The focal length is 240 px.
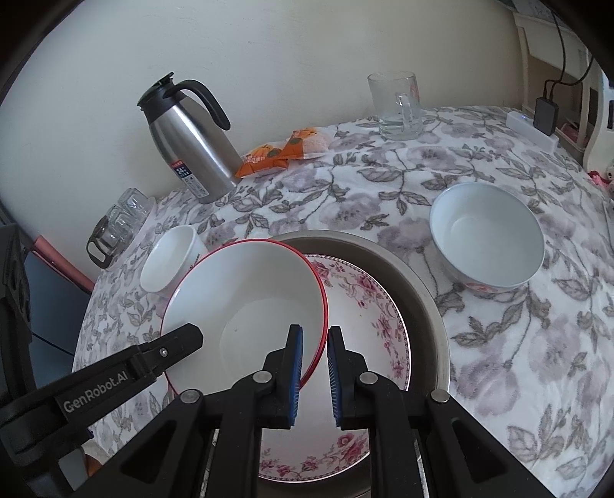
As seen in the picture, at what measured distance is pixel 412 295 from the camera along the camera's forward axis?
147mm

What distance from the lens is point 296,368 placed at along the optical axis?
0.286 ft

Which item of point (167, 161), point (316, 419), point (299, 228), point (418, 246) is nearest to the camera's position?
point (316, 419)

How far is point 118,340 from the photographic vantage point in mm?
330

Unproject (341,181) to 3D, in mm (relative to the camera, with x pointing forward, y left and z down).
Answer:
(318, -43, -127)

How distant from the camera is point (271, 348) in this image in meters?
0.164

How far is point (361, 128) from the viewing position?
1.286 ft

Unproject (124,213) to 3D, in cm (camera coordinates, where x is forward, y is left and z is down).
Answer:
(47.1, 50.0, -15.3)

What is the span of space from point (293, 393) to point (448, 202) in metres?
0.205

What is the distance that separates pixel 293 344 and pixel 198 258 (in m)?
0.236

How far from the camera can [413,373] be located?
4.91 inches

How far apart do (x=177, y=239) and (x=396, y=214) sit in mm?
315

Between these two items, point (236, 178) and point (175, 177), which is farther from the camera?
point (175, 177)

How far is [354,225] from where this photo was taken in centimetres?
27.1

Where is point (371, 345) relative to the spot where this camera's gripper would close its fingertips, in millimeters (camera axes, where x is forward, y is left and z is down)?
(34, -43, 19)

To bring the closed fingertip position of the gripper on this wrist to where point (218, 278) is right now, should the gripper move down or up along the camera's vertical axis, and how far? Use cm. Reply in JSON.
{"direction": "up", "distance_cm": 3.0}

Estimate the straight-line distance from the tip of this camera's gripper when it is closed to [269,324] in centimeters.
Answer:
5.5

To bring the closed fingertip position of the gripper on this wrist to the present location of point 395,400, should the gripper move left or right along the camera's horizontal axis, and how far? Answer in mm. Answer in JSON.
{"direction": "right", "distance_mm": 26}

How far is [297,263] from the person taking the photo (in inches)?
5.52

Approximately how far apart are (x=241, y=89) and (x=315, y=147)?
0.254 metres

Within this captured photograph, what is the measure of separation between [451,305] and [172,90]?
0.497m

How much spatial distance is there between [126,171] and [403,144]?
2.517 ft

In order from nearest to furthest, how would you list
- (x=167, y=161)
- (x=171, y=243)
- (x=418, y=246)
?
(x=418, y=246)
(x=171, y=243)
(x=167, y=161)

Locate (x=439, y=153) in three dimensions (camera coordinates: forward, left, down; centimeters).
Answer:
(28.4, -19.1, -17.4)

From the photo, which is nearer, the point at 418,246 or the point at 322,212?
the point at 418,246

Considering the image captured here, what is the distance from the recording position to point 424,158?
289 mm
